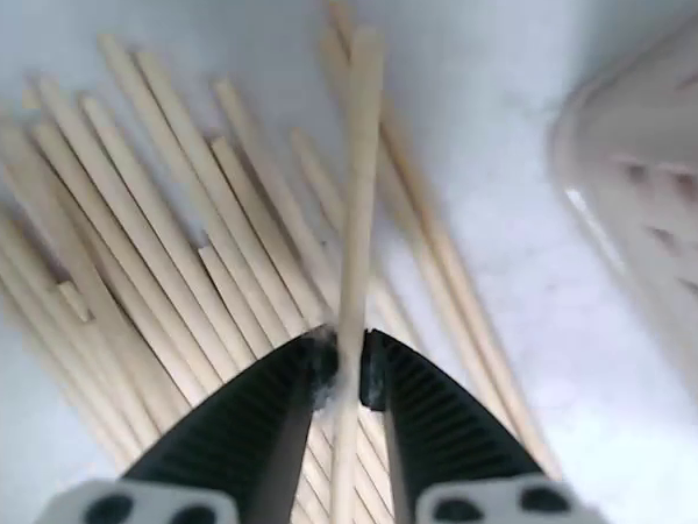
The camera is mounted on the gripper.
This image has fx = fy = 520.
what depth is pixel <40, 29> at
(in inches) Answer in JSON.

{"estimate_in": 4.7}

Need to know the nearer one: pixel <489, 90> or pixel <467, 359>. Answer in JSON.

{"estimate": "pixel <489, 90>"}

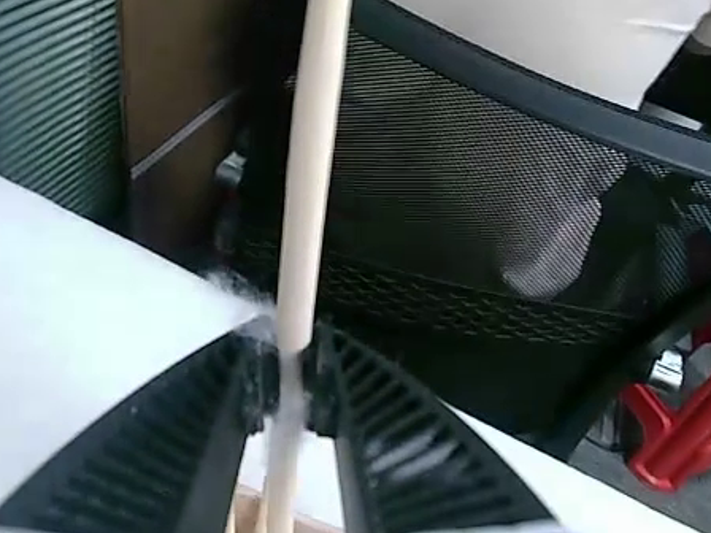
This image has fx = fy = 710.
what depth is pixel <111, 245> at
(in inches) Answer in JSON.

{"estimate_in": 18.6}

Need to know the nearer one: pixel <605, 351> or pixel <57, 218>. Answer in JSON.

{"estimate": "pixel <57, 218>"}

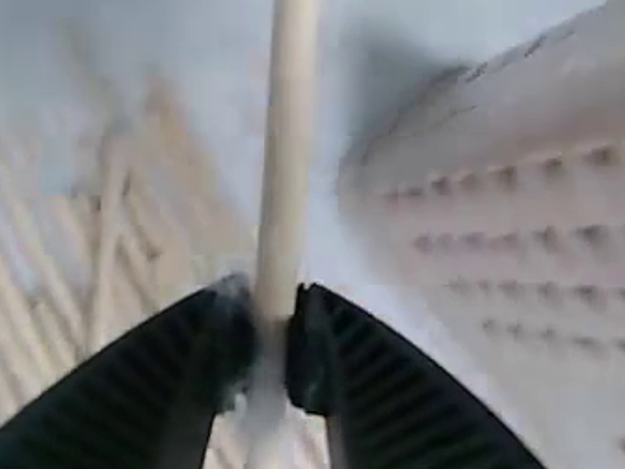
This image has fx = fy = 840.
what depth is pixel <358, 205> at
(in inches) Answer in JSON.

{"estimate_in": 10.4}

